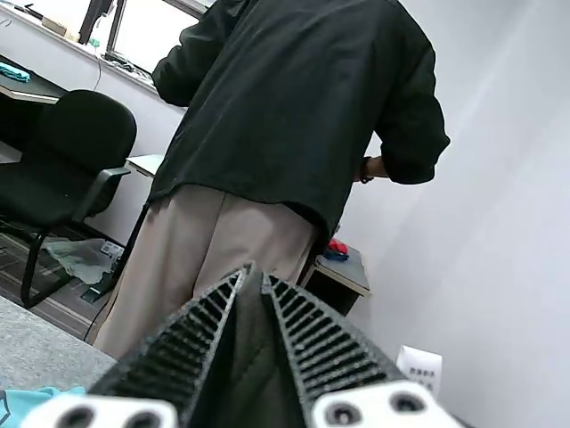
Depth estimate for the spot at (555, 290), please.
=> 1047 mm
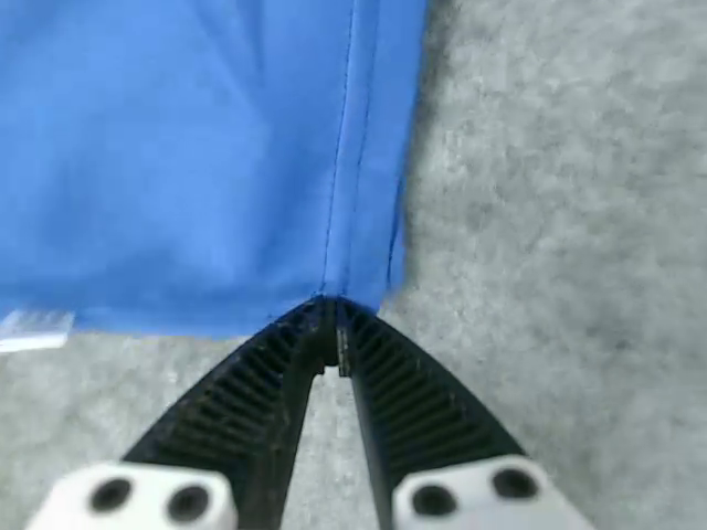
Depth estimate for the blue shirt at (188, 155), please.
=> 130 mm
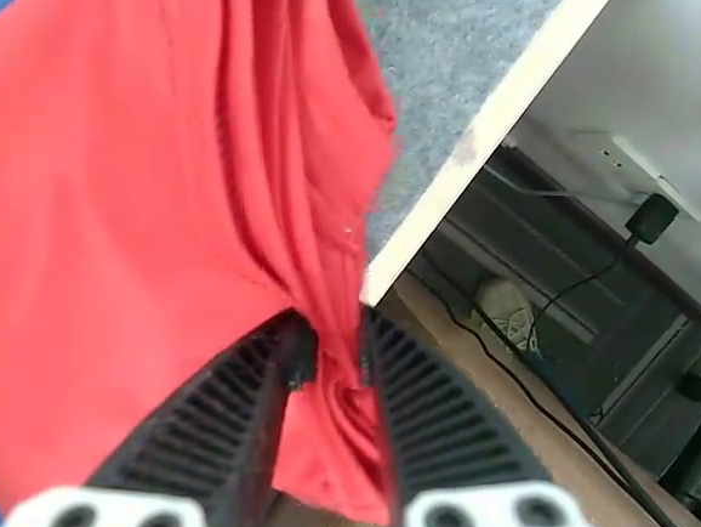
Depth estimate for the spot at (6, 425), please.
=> 172 mm
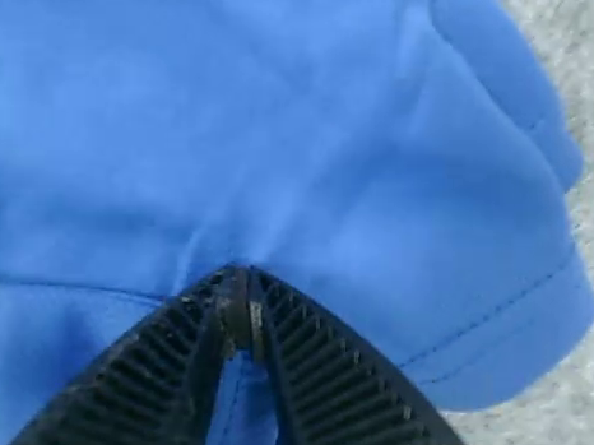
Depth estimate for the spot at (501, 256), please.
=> 150 mm
